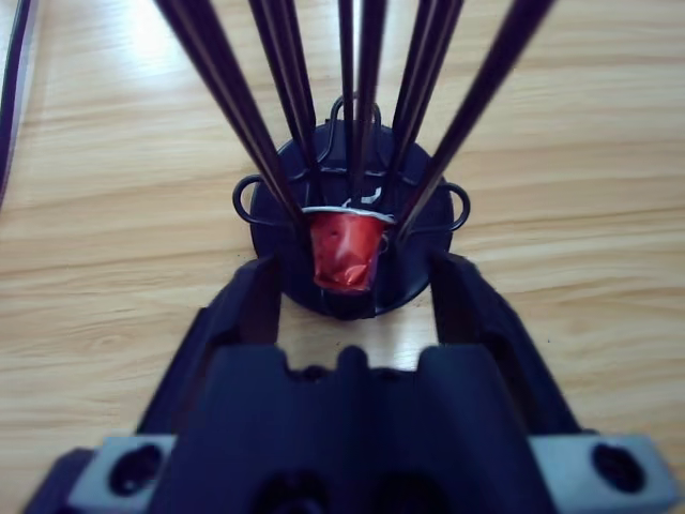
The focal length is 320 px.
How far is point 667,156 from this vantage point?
18.7 centimetres

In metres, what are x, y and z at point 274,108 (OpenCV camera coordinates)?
(-0.045, -0.096, 0.186)

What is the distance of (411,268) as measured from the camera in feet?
0.54

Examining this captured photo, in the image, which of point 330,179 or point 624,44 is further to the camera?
point 624,44

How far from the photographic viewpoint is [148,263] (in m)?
0.17

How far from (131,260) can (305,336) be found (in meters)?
0.10

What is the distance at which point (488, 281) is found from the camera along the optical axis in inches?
6.90

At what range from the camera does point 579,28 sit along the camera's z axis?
0.20m

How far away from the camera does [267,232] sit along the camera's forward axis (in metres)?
0.17

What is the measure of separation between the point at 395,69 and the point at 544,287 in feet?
0.51

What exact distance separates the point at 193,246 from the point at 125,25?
151 millimetres

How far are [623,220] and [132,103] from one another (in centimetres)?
29.5

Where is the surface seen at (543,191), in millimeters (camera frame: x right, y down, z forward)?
(110, -47, 183)

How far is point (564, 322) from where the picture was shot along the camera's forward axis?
17.3cm

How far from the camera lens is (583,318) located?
0.17 m

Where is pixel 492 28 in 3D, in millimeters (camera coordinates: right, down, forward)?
(88, -152, 196)

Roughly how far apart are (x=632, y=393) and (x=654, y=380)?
1.6cm

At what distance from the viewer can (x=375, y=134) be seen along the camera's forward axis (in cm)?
17.6

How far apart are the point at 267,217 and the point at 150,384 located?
107 millimetres

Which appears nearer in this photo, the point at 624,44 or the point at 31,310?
the point at 31,310
